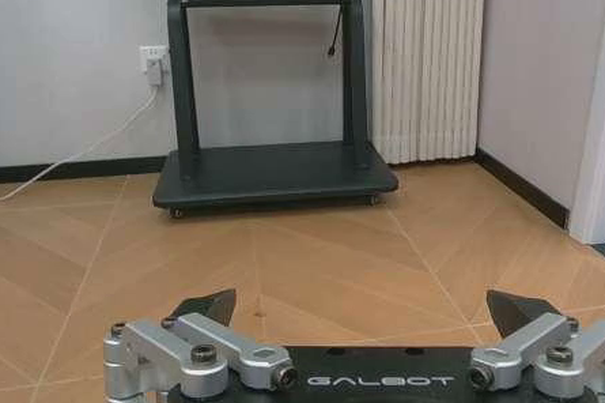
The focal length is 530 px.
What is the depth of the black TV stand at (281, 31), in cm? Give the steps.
Physical span: about 55.5 cm
Edge pixels: (169, 31), (363, 31)
Apparent span = 363 - 169 = 194 px
Distance = focal length * physical span / apparent span = 530 * 55.5 / 194 = 151.6 cm
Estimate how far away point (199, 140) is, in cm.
187.4
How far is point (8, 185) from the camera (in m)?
1.756
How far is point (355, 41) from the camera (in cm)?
157.0
